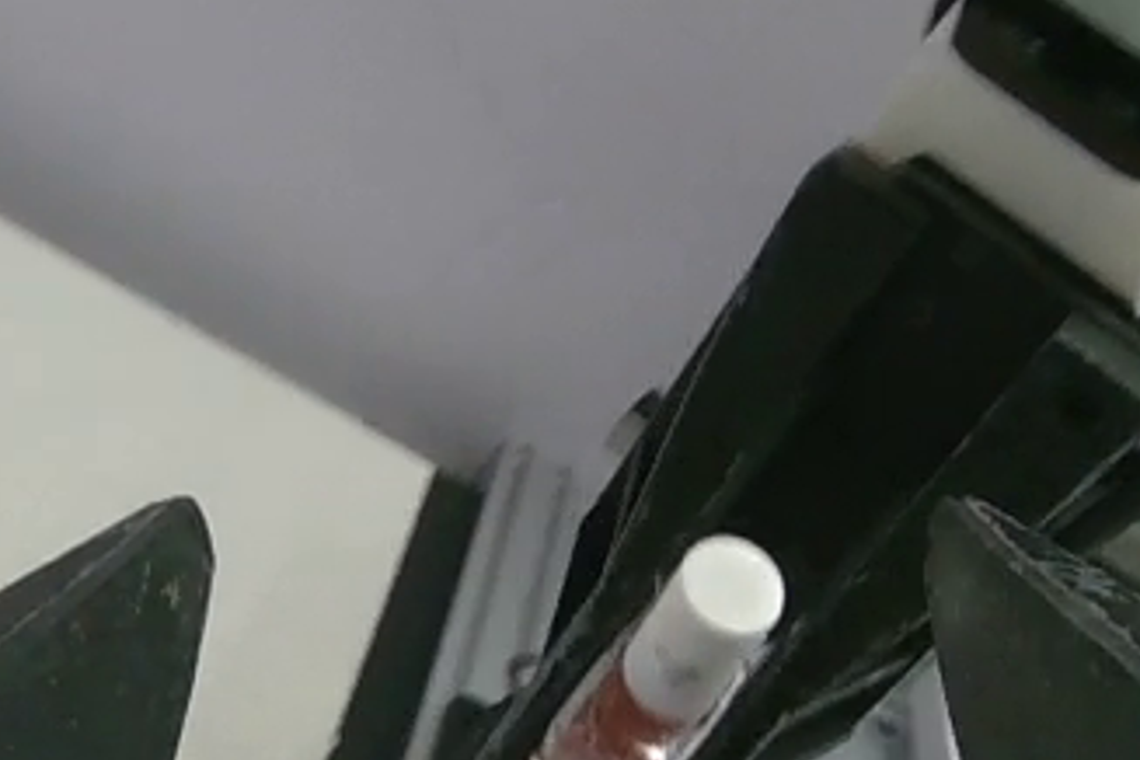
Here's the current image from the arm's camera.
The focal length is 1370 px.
Treating the image as a 2D array with row 0 at the bottom, is the small polish bottle at pixel (622, 733) in a higher-numbered row than the white cylindrical cap at pixel (716, 615)?
=> no
Suppose the photo is turned upside down. Does the small polish bottle at pixel (622, 733) end up nearer the bottom than the white cylindrical cap at pixel (716, 615)?
=> no
